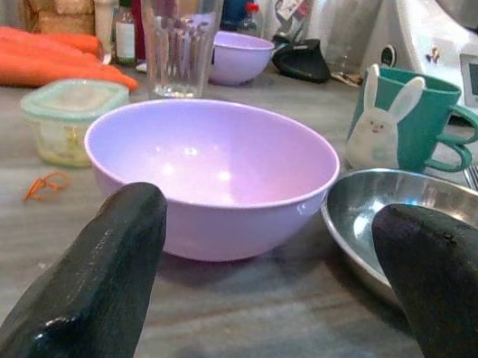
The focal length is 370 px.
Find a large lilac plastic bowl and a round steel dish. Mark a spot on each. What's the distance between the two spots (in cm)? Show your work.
Large lilac plastic bowl: pixel (216, 174), depth ≈ 26.2 cm
Round steel dish: pixel (356, 209), depth ≈ 25.4 cm
Offset in the image plane ≈ 10.1 cm
Depth offset = 26.2 - 25.4 = 0.8 cm
Distance = √(offset in the image plane² + depth offset²) = √(10.1² + 0.8²) = 10.1 cm
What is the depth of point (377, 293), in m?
0.20
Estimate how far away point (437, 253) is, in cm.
7.6
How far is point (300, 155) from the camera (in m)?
0.25
